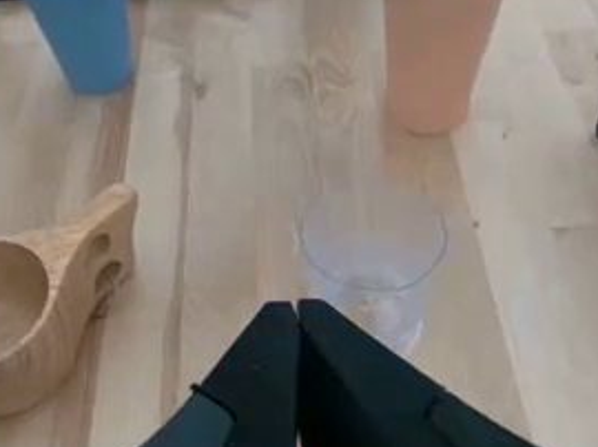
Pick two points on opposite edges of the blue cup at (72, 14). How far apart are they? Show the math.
Real span ≈ 6.6 cm
Edges: (36, 18), (126, 9)
Apparent span = √((126 − 36)² + (18 − 9)²) = 90 px
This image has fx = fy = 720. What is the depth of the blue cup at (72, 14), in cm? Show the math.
Depth = focal length × real span / apparent span = 720 × 6.6 / 90 = 52.8 cm
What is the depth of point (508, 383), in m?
0.385
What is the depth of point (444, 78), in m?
0.468
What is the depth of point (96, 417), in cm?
40.0
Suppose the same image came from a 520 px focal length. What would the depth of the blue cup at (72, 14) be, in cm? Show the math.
Depth = focal length × real span / apparent span = 520 × 6.6 / 90 = 38.1 cm
